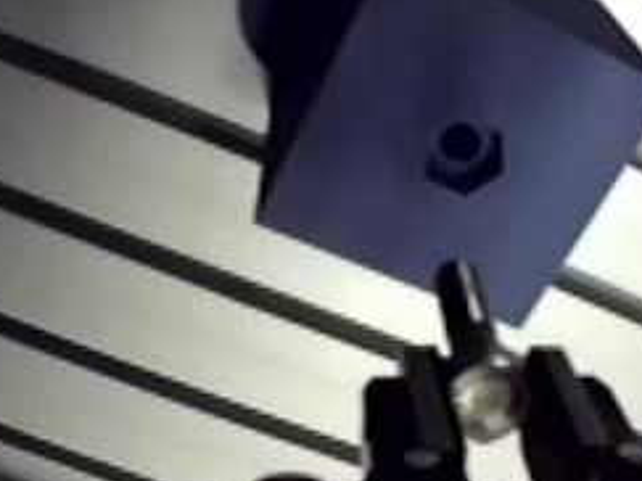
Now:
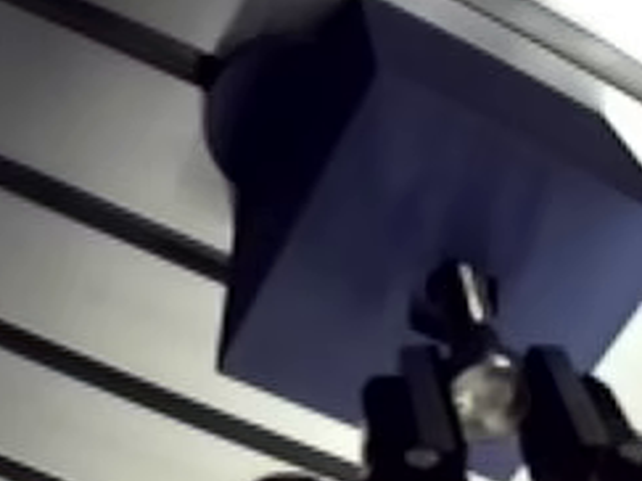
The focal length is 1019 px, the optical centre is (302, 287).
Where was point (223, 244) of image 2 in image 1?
[259, 126]
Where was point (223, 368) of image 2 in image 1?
[261, 221]
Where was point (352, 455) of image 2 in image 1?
[384, 327]
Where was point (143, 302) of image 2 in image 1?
[188, 183]
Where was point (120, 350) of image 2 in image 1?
[168, 229]
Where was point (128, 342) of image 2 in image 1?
[175, 222]
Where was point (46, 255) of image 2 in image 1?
[97, 142]
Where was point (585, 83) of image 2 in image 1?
out of view
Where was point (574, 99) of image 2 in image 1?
out of view
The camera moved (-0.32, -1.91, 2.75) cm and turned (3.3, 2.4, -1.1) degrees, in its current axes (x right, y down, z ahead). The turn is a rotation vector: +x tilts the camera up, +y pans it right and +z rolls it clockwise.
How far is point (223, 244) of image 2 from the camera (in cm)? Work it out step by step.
Same point in image 1: (259, 126)
Lens distortion: small
With the camera's turn undone = (259, 126) rotated by (-3.3, -2.4, 1.1) degrees = (219, 184)
Shift in y = 184 - 244 = -60 px
Pixels from centre = 184 - 287 = -103 px
Depth = (focal length * move down - pixels from centre * move ahead) / shift = (1019 * (-1.91) - (-103) * 2.75) / (-60) = (-1946.29 - (-283.25)) / (-60) = -1663.04 / (-60) = 27.7 cm
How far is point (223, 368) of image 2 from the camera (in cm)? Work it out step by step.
Same point in image 1: (261, 221)
Lens distortion: small
With the camera's turn undone = (261, 221) rotated by (-3.3, -2.4, 1.1) degrees = (219, 279)
Shift in y = 279 - 368 = -89 px
Pixels from centre = 279 - 287 = -8 px
Depth = (focal length * move down - pixels from centre * move ahead) / shift = (1019 * (-1.91) - (-8) * 2.75) / (-89) = (-1946.29 - (-22)) / (-89) = -1924.29 / (-89) = 21.6 cm
